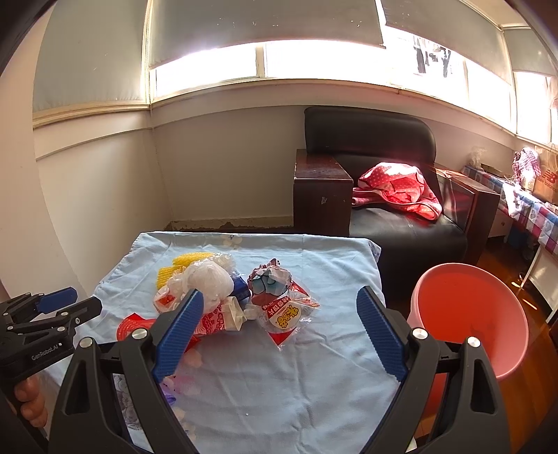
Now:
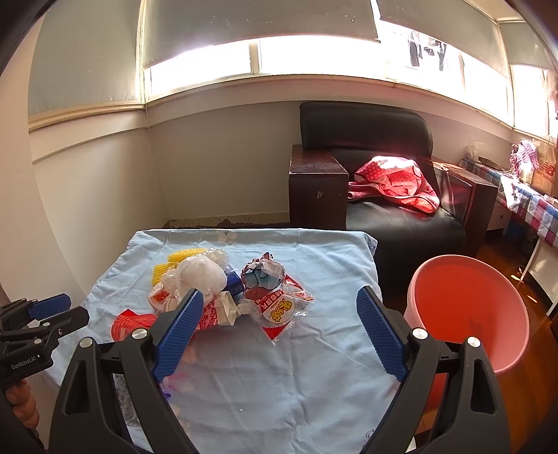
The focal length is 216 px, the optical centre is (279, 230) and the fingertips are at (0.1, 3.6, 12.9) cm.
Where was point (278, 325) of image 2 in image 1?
[284, 330]
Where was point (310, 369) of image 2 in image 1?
[316, 374]
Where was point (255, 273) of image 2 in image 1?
[262, 279]
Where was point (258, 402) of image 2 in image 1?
[265, 406]
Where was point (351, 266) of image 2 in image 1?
[355, 273]
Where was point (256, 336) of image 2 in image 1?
[262, 341]
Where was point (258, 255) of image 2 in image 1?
[264, 260]
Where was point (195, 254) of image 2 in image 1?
[202, 258]
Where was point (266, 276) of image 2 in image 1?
[274, 283]
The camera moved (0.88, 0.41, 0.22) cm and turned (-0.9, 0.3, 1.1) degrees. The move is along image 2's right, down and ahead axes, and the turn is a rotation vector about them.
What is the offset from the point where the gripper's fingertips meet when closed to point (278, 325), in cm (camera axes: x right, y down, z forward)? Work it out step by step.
Same point in image 1: (284, 330)
Lens distortion: small
Corrected for the turn = (284, 330) rotated by (0.9, -0.3, -1.1) degrees = (285, 326)
Parallax in x = 285 - 278 = 7 px, too small to triangulate
Depth ≈ 23.0 cm
Right of the camera ≈ -0.2 cm
Down from the camera ≈ 10.8 cm
From the fingertips = (right, down, depth) - fingertips = (-0.2, 10.8, 23.0) - (0.1, 3.6, 12.9) = (-0.3, 7.2, 10.1) cm
If I closed now, would that point be between the fingertips? no
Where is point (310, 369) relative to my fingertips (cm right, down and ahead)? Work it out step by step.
Same point in image 1: (316, 374)
Lens distortion: too large to triangulate
Depth ≈ 19.6 cm
Right of the camera ≈ 3.4 cm
Down from the camera ≈ 15.0 cm
From the fingertips = (right, down, depth) - fingertips = (3.4, 15.0, 19.6) - (0.1, 3.6, 12.9) = (3.3, 11.4, 6.7) cm
If I closed now, would that point be between the fingertips? no
